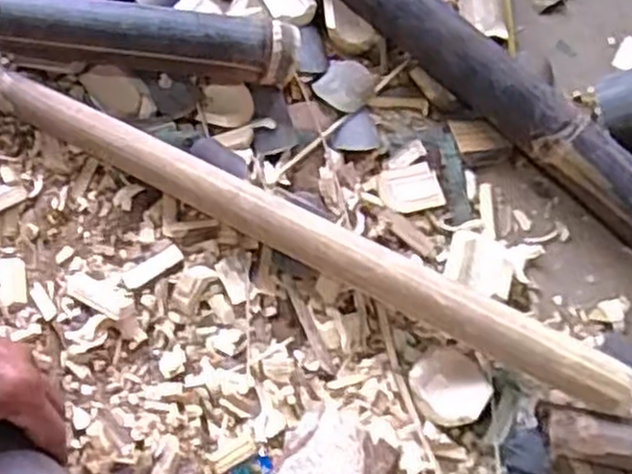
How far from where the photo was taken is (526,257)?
66.8cm

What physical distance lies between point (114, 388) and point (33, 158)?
0.196 m

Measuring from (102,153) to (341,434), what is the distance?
274 millimetres

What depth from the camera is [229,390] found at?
552mm

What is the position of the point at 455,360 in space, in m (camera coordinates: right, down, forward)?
(0.098, 0.089, 0.615)

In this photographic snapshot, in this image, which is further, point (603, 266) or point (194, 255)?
point (603, 266)

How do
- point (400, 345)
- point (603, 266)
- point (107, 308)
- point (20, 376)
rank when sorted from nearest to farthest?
point (20, 376) → point (107, 308) → point (400, 345) → point (603, 266)

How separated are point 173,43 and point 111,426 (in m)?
0.301

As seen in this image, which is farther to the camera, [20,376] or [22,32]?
[22,32]

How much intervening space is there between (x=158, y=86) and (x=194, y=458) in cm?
30.0

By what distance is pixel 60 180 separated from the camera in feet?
1.898

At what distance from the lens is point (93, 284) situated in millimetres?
559

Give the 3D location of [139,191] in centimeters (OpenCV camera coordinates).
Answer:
(-14.6, -3.6, 58.5)

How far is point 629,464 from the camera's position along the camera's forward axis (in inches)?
23.63

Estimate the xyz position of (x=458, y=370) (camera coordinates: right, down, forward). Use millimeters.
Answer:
(99, 95, 610)

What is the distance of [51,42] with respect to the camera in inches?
22.30

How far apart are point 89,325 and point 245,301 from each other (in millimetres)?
121

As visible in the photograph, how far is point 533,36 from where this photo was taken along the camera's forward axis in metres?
0.746

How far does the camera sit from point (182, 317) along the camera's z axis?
573 mm

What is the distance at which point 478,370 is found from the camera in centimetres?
61.4

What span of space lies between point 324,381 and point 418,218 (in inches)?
6.23

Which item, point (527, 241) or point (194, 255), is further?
point (527, 241)

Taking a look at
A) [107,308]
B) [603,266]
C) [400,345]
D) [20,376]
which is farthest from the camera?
[603,266]
